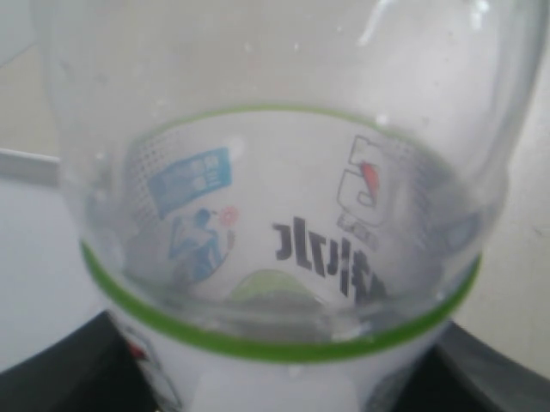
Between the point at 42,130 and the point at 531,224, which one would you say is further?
the point at 42,130

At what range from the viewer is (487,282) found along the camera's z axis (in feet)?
0.723

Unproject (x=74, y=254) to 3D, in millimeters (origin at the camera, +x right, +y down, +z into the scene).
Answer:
(-124, 42, 265)

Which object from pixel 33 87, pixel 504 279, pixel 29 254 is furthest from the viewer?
pixel 33 87

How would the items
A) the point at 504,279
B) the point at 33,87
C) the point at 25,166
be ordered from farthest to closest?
1. the point at 33,87
2. the point at 25,166
3. the point at 504,279

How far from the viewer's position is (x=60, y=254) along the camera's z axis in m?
0.267

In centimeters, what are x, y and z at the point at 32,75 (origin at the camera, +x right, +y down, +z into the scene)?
(-25.4, -11.8, 45.0)

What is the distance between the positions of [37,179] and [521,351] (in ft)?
1.067

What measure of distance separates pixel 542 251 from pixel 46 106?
412mm

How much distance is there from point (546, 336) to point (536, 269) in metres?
0.037

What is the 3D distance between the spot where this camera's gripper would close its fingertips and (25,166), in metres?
0.291

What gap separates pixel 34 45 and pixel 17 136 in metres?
0.186

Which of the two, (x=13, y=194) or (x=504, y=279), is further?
(x=13, y=194)

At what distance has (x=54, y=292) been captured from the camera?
0.809 ft

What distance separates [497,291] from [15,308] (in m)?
0.260

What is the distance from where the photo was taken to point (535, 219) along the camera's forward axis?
0.245 m

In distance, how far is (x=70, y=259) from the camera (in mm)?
263

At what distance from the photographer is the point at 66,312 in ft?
0.774

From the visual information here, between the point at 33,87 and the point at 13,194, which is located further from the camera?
the point at 33,87

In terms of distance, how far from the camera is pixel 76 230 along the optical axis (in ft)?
0.916

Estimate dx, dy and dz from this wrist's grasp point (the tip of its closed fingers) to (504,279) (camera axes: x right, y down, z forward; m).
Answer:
(0.118, 0.016, 0.101)

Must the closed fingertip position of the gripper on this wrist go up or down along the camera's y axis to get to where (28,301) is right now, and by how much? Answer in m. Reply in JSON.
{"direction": "down", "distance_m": 0.034}

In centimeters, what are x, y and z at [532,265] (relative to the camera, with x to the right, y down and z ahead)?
(13.6, 4.1, 22.5)

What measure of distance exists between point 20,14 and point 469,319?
52.5cm

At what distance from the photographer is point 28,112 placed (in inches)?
15.62

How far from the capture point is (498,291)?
217 mm

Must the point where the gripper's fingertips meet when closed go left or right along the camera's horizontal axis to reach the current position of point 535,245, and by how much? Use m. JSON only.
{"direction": "right", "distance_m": 0.141}
